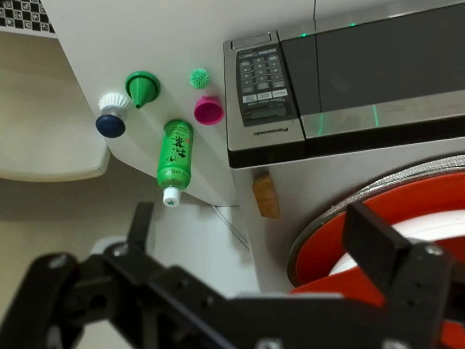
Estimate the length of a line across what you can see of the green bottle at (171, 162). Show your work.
Physical span ≈ 6.3 cm
Edges: (159, 162), (191, 164)
Span in the image = √((191 − 159)² + (164 − 162)²) = 32 px
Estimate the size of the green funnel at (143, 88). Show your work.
Physical span ≈ 6.4 cm
Edges: (134, 72), (151, 101)
Span in the image = √((151 − 134)² + (101 − 72)²) = 34 px
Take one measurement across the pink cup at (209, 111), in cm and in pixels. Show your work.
Physical span ≈ 5.9 cm
Edges: (209, 96), (209, 125)
Span in the image = 125 − 96 = 29 px
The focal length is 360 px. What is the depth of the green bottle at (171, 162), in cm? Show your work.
Distance = focal length × physical span / span in the image = 360 × 6.3 / 32 = 70.9 cm
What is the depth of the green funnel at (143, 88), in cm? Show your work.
Distance = focal length × physical span / span in the image = 360 × 6.4 / 34 = 67.8 cm
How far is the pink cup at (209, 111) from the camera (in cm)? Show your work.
Distance = focal length × physical span / span in the image = 360 × 5.9 / 29 = 73.2 cm
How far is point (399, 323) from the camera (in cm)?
7.6
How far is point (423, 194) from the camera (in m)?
0.414
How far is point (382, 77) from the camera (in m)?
0.434
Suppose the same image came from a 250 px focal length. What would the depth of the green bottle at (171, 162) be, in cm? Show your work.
Distance = focal length × physical span / span in the image = 250 × 6.3 / 32 = 49.2 cm
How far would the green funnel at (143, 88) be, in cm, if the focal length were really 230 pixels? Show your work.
Distance = focal length × physical span / span in the image = 230 × 6.4 / 34 = 43.3 cm
